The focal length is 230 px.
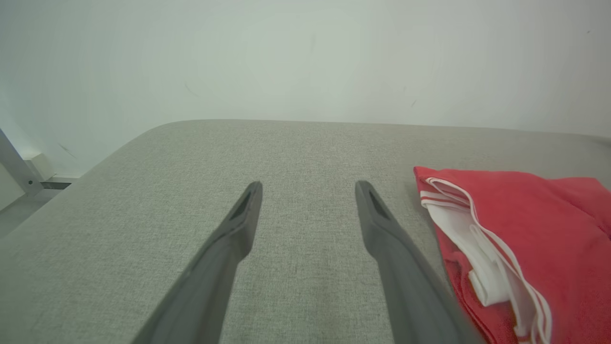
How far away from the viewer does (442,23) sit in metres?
0.513

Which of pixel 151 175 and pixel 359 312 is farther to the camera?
pixel 151 175

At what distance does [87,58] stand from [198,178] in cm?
59.9

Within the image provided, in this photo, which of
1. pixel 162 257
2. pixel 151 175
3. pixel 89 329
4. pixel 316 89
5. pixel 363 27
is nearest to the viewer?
pixel 89 329

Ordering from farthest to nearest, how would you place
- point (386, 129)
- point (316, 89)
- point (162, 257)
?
1. point (316, 89)
2. point (386, 129)
3. point (162, 257)

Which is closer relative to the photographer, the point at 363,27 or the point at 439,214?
the point at 439,214

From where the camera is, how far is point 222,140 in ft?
1.239

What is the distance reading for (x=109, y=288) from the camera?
17.9cm

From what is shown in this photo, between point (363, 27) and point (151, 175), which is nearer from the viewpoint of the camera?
point (151, 175)

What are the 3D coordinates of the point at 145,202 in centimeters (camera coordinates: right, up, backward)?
(-17.9, -2.2, -25.6)

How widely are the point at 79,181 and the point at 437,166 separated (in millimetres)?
480

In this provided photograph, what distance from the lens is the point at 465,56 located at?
1.796ft

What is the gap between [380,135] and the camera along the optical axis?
1.302ft

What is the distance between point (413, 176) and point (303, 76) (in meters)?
0.421

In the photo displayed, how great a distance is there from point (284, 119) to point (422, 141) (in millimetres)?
383

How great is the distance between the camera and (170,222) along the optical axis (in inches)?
9.12

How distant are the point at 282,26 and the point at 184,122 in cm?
31.4

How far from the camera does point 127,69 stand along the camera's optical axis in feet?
1.905

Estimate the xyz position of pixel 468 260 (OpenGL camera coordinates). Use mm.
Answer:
(128, -61, -179)

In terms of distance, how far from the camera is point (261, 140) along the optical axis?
37.5 centimetres

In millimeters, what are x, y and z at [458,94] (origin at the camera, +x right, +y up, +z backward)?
(399, 231, -596)

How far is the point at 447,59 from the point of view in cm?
55.4

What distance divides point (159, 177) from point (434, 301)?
32.5cm
